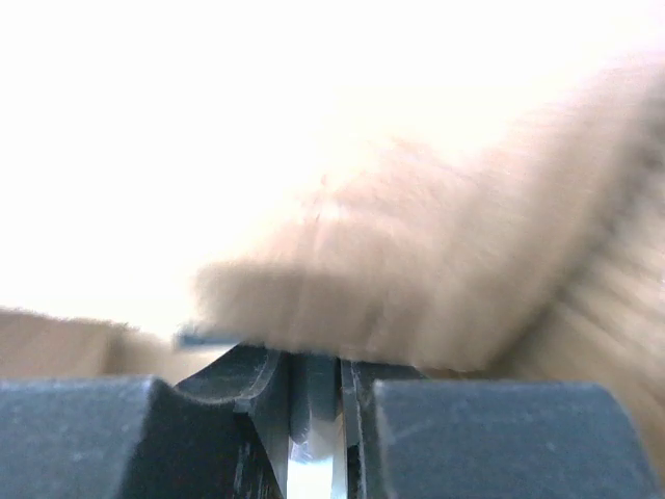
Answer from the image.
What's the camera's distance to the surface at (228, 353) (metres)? roughly 0.093 m
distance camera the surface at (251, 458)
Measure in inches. roughly 2.7 in
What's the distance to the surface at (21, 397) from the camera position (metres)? roughly 0.034 m
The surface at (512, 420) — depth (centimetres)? roughly 3.3 cm
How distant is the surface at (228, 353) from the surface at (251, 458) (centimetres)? roughly 3.0 cm
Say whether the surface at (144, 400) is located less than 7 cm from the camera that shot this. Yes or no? yes
